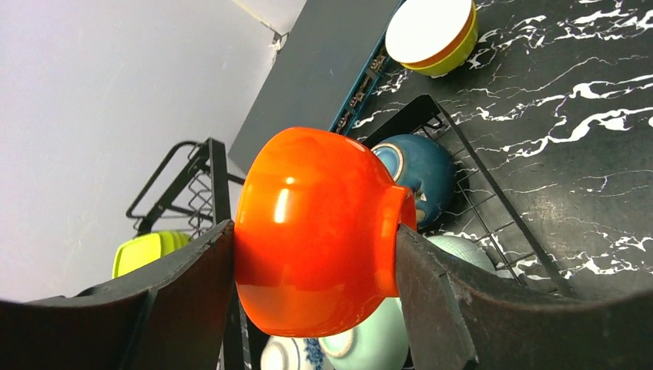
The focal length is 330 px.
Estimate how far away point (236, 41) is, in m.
0.81
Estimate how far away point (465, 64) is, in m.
0.46
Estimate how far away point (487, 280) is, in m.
0.08
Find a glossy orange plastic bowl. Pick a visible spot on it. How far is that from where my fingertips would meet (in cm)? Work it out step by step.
Where the fingertips would meet: pixel (315, 228), depth: about 14.9 cm
Glossy orange plastic bowl: pixel (325, 206), depth: about 13.0 cm
Forward = object depth - fingertip depth = 13.0 - 14.9 = -1.9 cm
Right of the fingertips: about 0.4 cm
Down from the fingertips: about -1.1 cm
Total distance = sqrt(forward^2 + right^2 + down^2) = sqrt((-1.9)^2 + 0.4^2 + (-1.1)^2) = 2.2 cm
